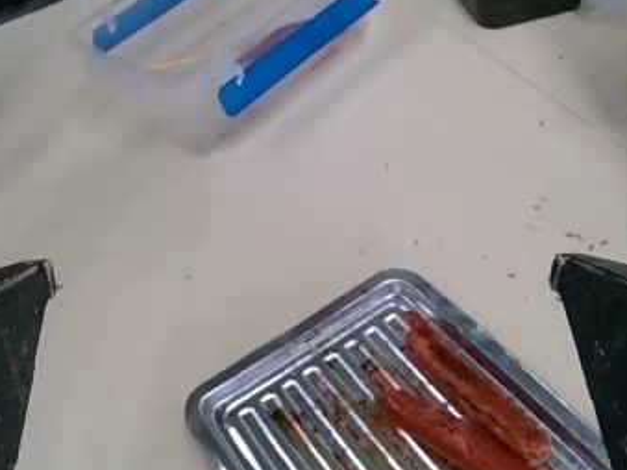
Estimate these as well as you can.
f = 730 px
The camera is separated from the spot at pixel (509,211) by 41.9 cm.
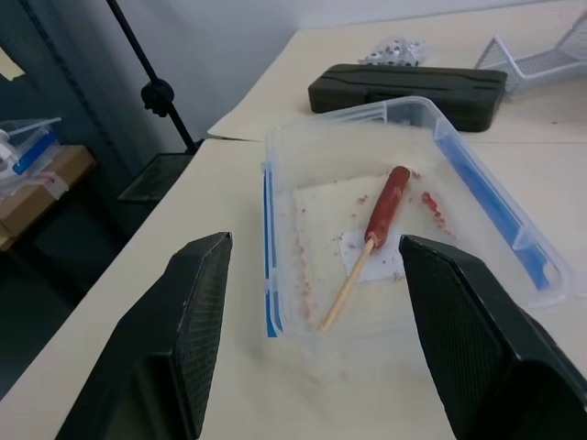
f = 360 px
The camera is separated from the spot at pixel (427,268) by 8.4 cm.
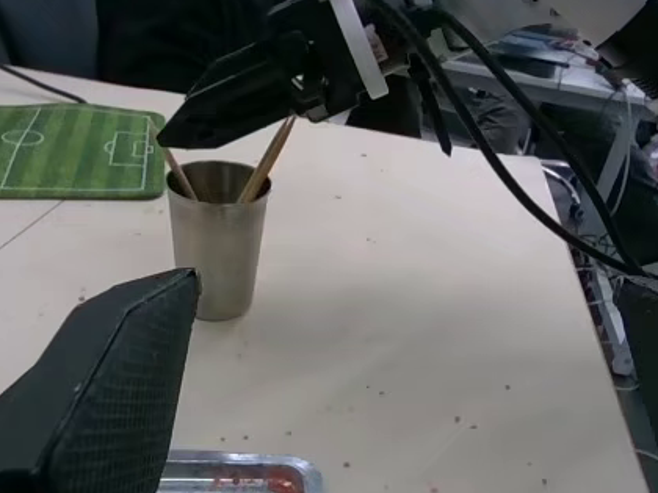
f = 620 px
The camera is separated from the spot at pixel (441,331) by 40.2 cm.
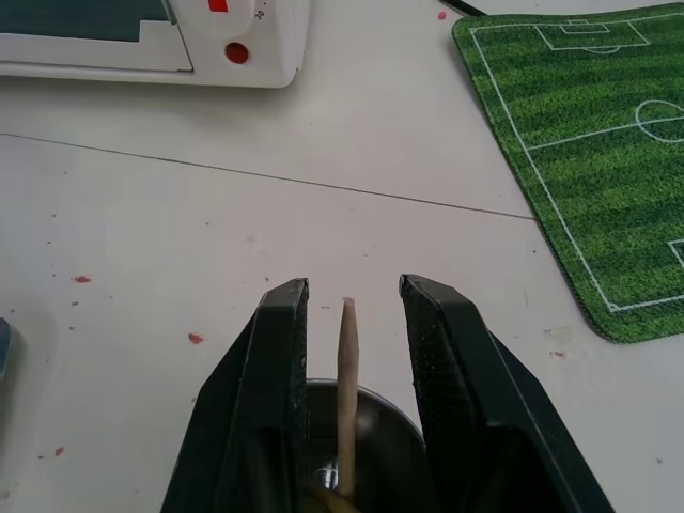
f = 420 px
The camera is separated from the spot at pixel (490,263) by 22.2 cm.
